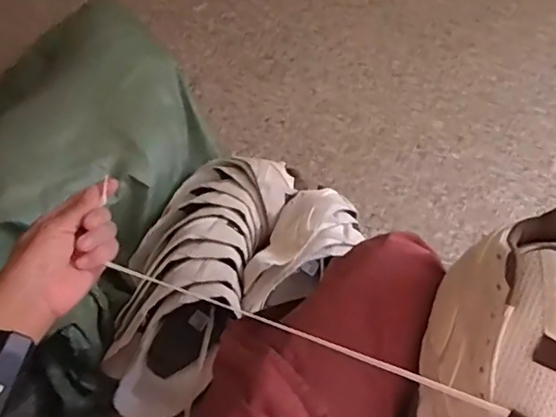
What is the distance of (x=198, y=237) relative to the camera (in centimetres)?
82.0

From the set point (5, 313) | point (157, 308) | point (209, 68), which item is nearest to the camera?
point (5, 313)

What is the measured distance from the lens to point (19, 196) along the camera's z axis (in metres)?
0.82

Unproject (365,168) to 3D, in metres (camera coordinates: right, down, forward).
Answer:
(0.178, -0.084, 1.034)

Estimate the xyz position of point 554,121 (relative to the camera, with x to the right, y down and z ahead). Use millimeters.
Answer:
(575, -183, 1032)

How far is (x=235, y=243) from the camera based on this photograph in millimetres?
849

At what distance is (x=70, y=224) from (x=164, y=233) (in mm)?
414

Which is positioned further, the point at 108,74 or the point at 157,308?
the point at 108,74

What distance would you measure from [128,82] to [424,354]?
738 millimetres

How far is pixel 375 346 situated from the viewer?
405 millimetres

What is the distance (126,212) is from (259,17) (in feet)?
2.27

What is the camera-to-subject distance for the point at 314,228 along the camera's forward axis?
83.1 centimetres

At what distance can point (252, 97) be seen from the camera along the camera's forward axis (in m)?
1.17

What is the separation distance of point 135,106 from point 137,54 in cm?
10.0

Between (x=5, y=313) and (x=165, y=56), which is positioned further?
(x=165, y=56)

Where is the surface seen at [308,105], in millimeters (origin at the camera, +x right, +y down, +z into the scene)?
(68, -233, 1137)

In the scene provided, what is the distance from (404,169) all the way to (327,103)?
9.44 inches

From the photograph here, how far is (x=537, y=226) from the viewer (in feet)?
1.23

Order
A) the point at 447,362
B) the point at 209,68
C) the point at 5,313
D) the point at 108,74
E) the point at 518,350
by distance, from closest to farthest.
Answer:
1. the point at 518,350
2. the point at 447,362
3. the point at 5,313
4. the point at 108,74
5. the point at 209,68

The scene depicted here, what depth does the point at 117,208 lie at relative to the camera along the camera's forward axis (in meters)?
0.90

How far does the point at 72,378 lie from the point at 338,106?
0.71 meters

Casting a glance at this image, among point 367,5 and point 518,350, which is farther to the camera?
point 367,5

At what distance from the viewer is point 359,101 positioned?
1118 millimetres
